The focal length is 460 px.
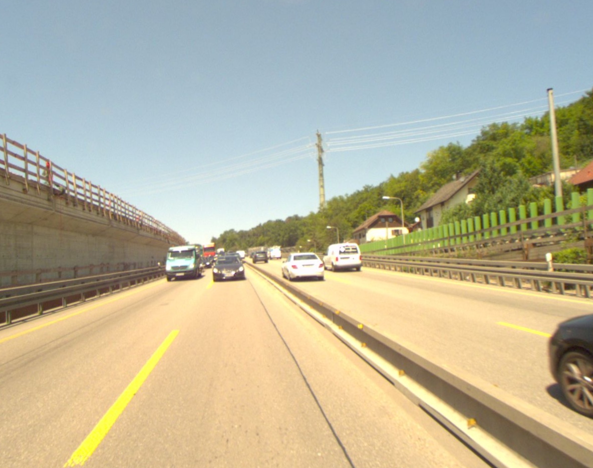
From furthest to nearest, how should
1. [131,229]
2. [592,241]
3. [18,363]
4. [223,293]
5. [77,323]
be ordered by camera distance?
[131,229] → [223,293] → [592,241] → [77,323] → [18,363]

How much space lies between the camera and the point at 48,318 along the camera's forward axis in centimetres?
1244

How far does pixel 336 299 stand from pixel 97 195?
17.7 metres

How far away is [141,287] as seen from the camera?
24.8 metres

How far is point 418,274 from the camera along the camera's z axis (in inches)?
1014

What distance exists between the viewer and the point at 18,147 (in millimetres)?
16176

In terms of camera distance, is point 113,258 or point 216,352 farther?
point 113,258

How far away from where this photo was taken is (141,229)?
39.1 meters

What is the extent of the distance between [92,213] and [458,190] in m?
62.7

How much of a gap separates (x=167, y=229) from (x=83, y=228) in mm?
32430

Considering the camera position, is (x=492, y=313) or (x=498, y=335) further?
(x=492, y=313)

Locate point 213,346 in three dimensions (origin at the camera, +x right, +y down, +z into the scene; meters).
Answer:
(-1.51, 2.02, 7.89)

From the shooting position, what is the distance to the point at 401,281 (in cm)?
2212

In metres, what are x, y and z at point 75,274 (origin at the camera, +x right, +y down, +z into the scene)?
(-11.06, 2.00, 21.29)

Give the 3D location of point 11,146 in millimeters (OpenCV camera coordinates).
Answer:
(-10689, -3266, 15825)

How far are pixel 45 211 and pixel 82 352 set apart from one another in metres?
13.6

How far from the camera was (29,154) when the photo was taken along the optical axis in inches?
677

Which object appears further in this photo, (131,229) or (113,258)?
(131,229)

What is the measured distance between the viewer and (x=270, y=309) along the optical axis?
1310cm

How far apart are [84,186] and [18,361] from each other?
19169 mm

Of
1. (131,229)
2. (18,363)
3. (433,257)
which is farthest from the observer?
(131,229)

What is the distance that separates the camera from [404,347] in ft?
26.0

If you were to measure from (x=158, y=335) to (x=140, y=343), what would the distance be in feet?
2.32
